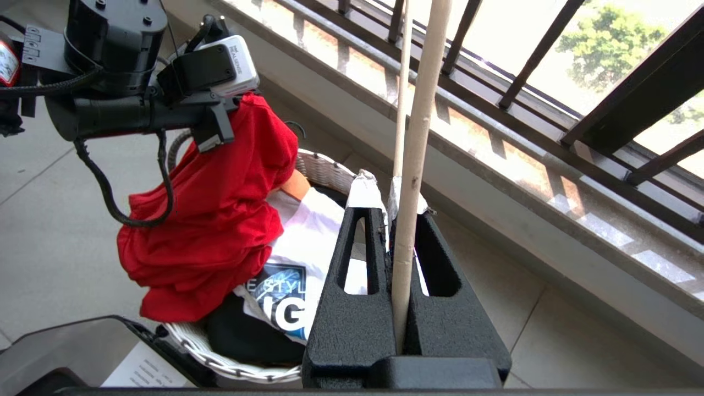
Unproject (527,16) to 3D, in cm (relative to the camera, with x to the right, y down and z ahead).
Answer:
(27.5, -28.7, 56.5)

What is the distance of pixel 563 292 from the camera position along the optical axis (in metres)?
0.847

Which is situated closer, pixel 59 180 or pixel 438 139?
pixel 438 139

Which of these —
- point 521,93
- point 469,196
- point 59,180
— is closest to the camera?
point 521,93

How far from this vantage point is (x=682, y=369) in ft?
2.547

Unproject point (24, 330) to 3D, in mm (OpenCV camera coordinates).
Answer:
(-716, 292, 769)

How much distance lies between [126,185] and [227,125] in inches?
28.53

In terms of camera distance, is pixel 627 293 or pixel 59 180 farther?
pixel 59 180

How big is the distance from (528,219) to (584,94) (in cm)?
25.4

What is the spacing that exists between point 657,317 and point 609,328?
0.139 meters

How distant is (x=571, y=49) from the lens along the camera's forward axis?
570 millimetres

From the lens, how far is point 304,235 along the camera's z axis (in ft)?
1.770

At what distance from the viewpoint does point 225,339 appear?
1.638ft

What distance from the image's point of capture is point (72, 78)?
259 millimetres

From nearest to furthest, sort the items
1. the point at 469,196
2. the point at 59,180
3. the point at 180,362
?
the point at 180,362 < the point at 469,196 < the point at 59,180

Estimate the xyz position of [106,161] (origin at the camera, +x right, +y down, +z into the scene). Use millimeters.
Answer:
(-661, -94, 948)

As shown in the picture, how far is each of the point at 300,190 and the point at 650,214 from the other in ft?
2.020

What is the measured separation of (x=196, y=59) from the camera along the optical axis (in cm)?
29.3

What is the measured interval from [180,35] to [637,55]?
3.899 ft

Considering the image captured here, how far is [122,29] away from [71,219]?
0.862m

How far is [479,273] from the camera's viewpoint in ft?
2.855

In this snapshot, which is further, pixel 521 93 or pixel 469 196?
pixel 469 196

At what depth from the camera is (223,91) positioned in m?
0.317
